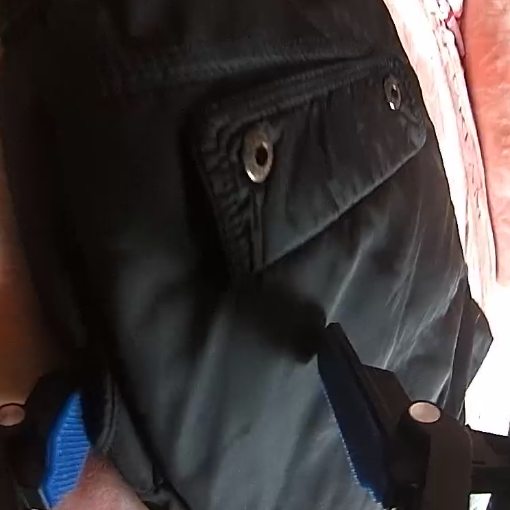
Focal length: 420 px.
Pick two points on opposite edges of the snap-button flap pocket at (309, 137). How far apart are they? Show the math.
Actual span ≈ 4.2 cm
Edge pixels: (289, 77), (337, 218)
Span in pixels = sqrt((337 - 289)^2 + (218 - 77)^2) = 149 px
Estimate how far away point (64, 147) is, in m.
0.083
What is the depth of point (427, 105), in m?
0.361
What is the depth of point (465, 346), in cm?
22.8
